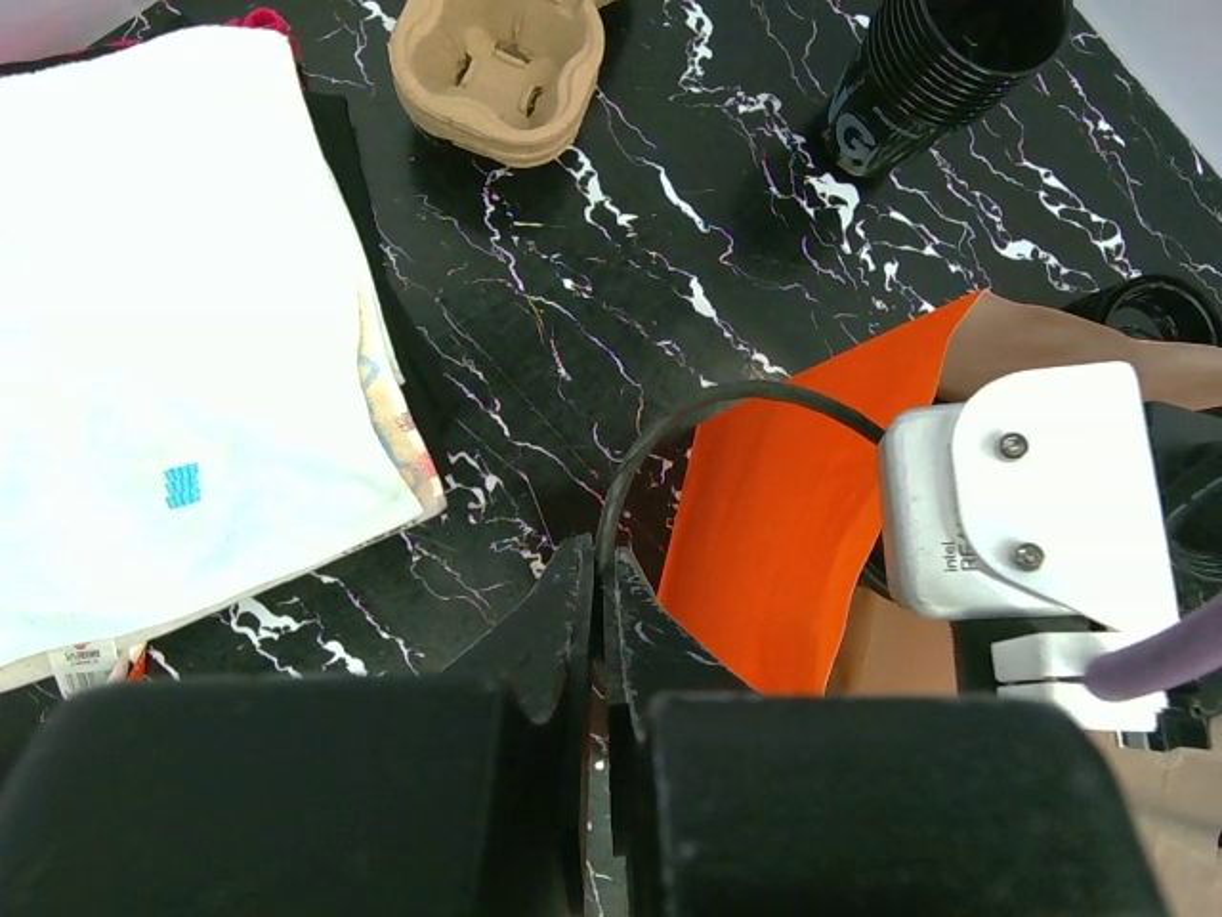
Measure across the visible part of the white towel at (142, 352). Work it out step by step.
Real size: about 27.3 cm
Endpoints: (49, 69), (226, 604)
Size in the image = sqrt((226 - 49)^2 + (604 - 69)^2) = 564 px
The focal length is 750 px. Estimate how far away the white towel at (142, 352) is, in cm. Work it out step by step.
Distance = focal length * real size / size in the image = 750 * 27.3 / 564 = 36.3 cm
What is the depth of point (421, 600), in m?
0.426
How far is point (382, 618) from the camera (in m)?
0.421
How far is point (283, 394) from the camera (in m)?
0.383
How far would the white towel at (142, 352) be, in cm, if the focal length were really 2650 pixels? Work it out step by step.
Distance = focal length * real size / size in the image = 2650 * 27.3 / 564 = 128.3 cm
